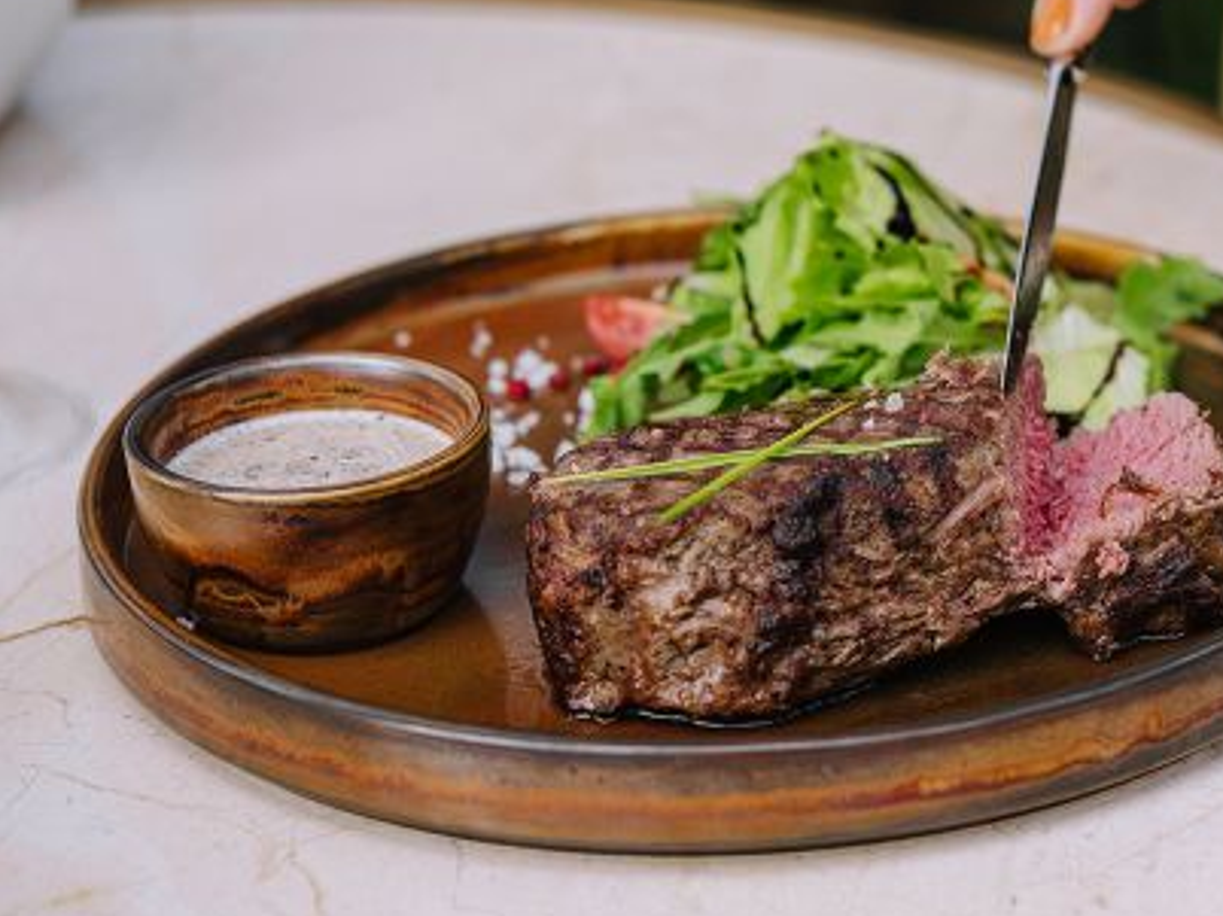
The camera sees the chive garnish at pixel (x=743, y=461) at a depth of 78.3 cm.
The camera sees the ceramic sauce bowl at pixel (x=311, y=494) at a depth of 75.9 cm.
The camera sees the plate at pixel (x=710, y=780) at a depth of 72.7 cm.
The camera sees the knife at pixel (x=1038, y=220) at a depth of 90.4 cm.
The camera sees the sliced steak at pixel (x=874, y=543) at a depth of 77.7 cm.
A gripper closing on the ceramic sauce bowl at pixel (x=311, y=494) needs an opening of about 7.1 cm.
